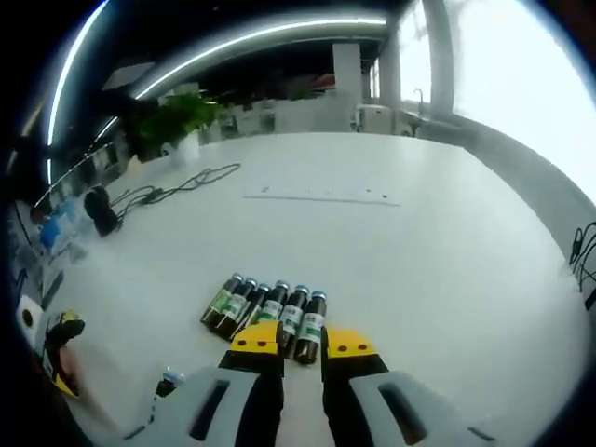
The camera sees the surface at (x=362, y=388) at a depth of 49 millimetres.
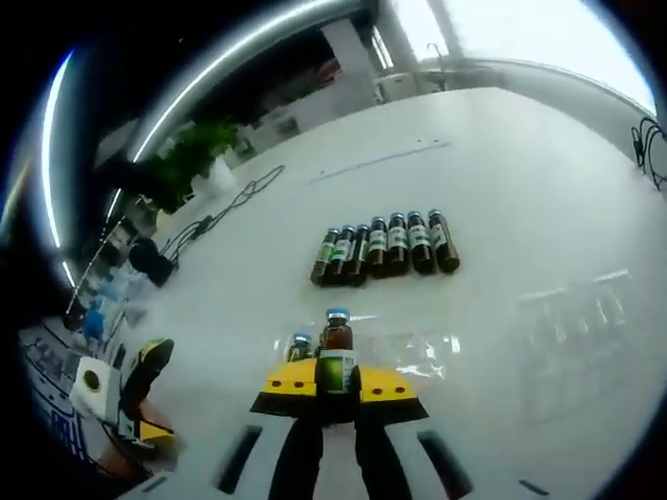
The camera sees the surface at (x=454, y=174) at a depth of 260 millimetres.
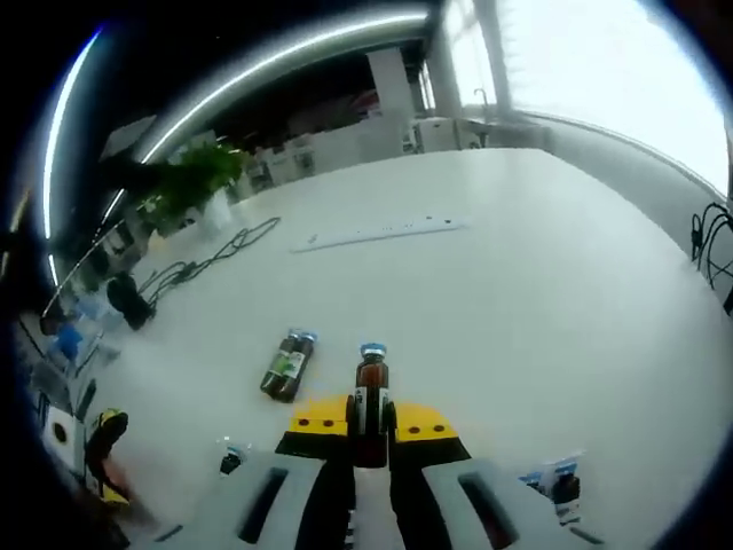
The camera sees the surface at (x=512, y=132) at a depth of 1242 millimetres.
